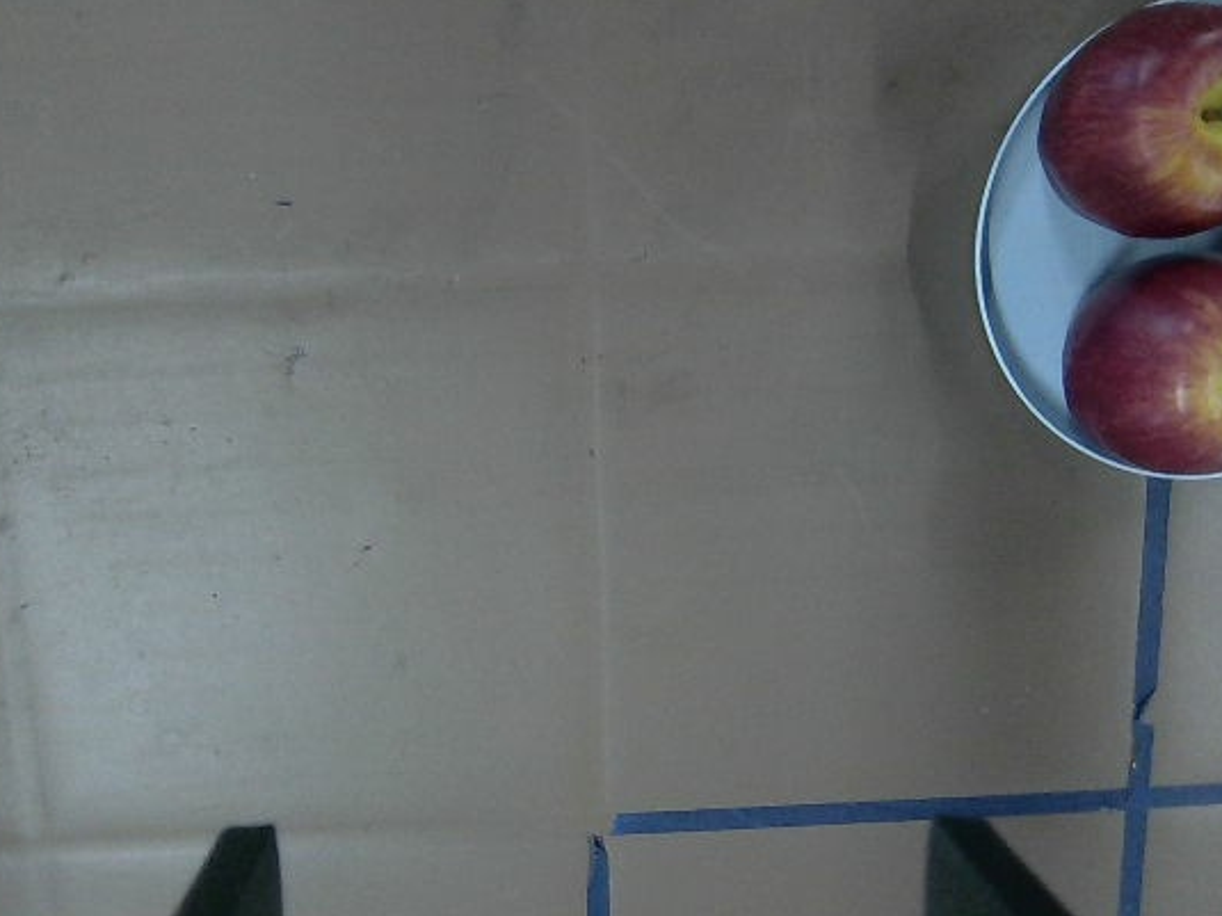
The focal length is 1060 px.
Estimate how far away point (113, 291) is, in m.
0.416
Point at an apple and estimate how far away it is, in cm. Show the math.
Pixel: (1140, 133)
Edge pixels: (1142, 10), (1142, 236)
Span in the image = 236 - 10 = 226 px
Actual span ≈ 7.4 cm
Distance = focal length × actual span / span in the image = 1060 × 7.4 / 226 = 34.7 cm
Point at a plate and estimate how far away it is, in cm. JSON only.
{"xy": [1040, 256], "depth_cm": 41.0}
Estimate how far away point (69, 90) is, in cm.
40.3
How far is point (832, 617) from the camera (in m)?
0.444
